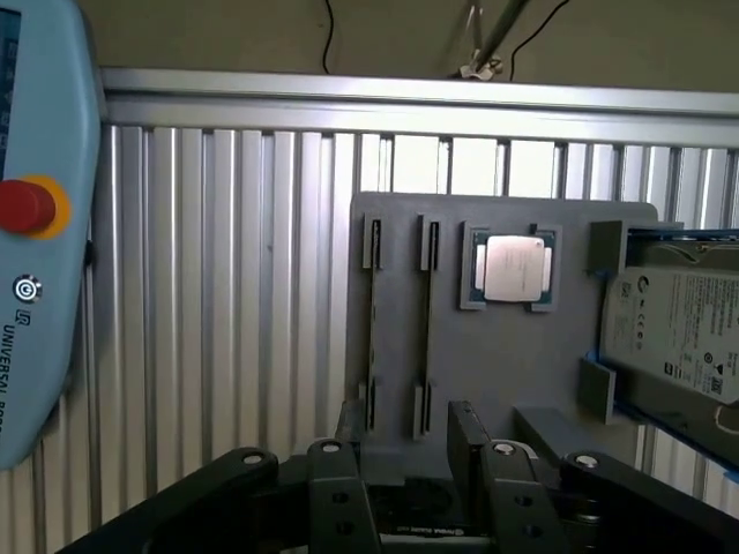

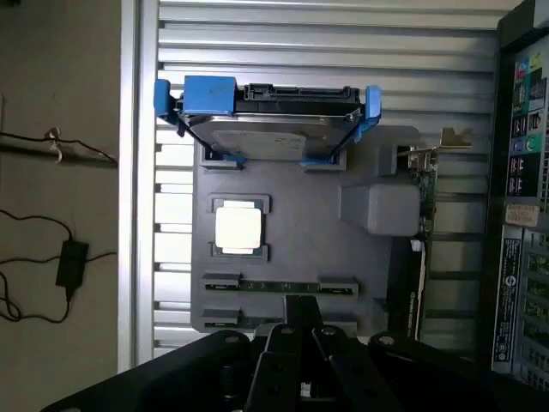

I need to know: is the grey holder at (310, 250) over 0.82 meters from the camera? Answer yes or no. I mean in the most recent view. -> No.
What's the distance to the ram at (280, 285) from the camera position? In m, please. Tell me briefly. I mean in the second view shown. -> 0.330 meters from the camera.
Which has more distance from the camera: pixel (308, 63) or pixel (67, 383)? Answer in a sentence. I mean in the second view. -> I think pixel (67, 383).
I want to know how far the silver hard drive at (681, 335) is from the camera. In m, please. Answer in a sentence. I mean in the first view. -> It's about 0.232 meters away.
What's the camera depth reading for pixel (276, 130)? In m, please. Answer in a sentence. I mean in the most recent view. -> It's 0.201 meters away.
